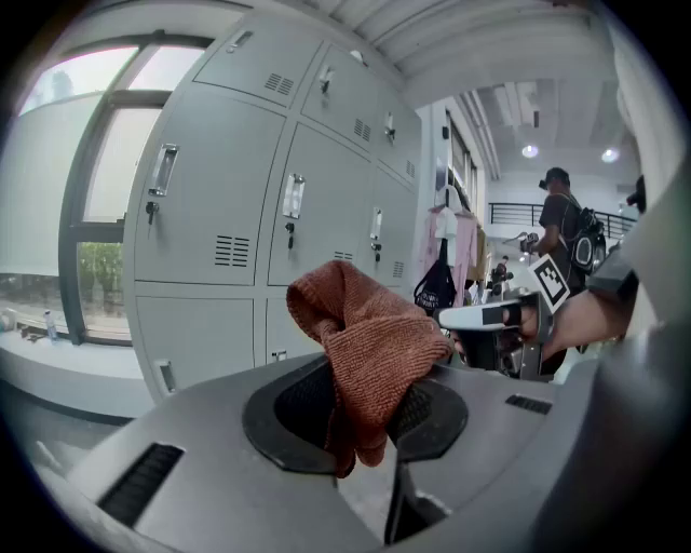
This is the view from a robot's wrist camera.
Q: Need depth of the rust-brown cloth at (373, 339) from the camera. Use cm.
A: 8.2
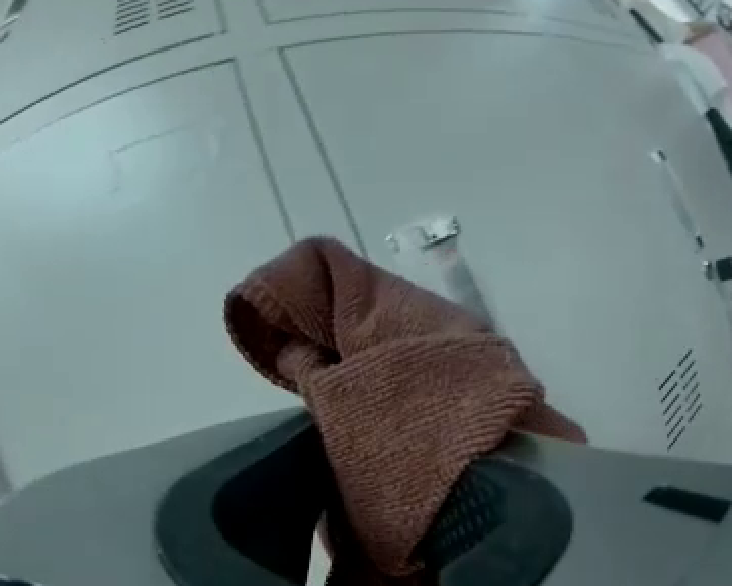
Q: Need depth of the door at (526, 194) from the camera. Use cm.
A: 17.3
